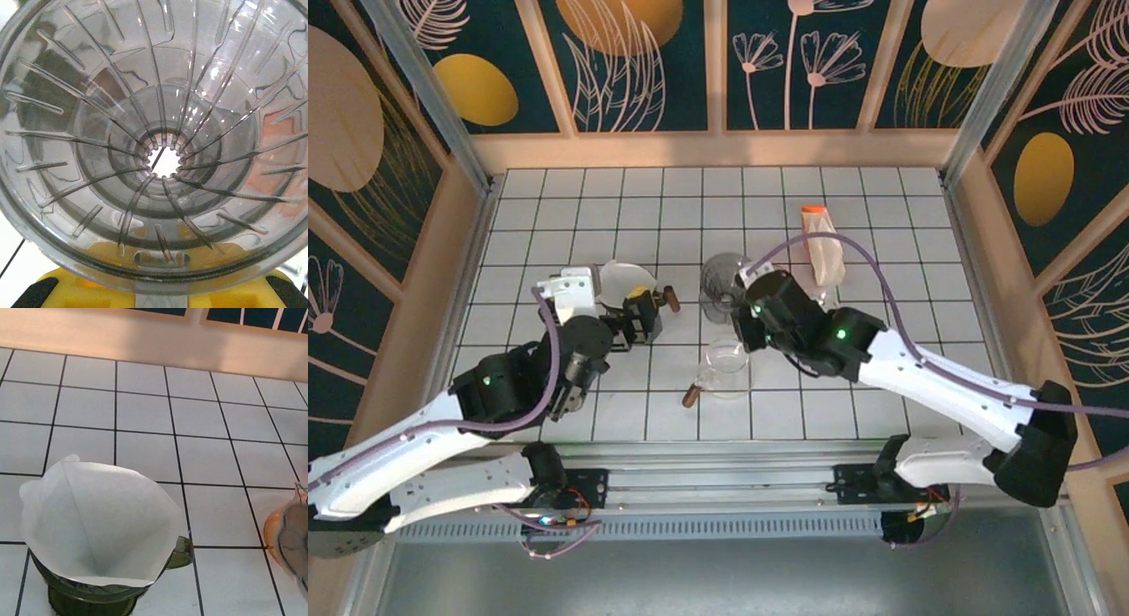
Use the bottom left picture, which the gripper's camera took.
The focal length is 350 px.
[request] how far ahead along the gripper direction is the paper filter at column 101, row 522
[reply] about 0.149 m
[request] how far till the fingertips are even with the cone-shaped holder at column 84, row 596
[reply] about 0.077 m
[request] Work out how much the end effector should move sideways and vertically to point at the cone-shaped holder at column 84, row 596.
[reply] left 0.047 m, down 0.114 m
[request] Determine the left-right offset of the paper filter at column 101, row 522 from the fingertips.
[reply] left 0.046 m
